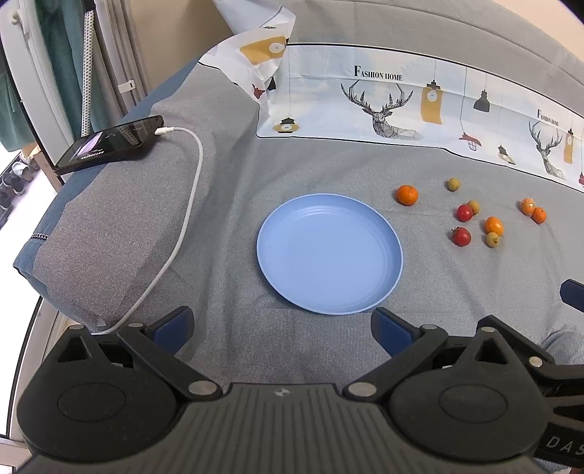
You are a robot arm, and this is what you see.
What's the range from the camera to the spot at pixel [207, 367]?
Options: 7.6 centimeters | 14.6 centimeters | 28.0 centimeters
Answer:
28.0 centimeters
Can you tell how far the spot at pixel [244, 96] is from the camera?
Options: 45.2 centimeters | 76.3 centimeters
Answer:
45.2 centimeters
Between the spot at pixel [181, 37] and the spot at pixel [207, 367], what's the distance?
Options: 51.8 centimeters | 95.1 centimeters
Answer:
95.1 centimeters
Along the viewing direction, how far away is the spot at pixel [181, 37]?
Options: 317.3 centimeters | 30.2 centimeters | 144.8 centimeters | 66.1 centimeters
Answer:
66.1 centimeters
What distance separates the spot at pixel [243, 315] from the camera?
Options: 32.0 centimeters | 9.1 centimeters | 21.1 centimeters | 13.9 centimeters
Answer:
32.0 centimeters
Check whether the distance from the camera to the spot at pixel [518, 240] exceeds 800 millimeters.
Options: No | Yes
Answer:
No
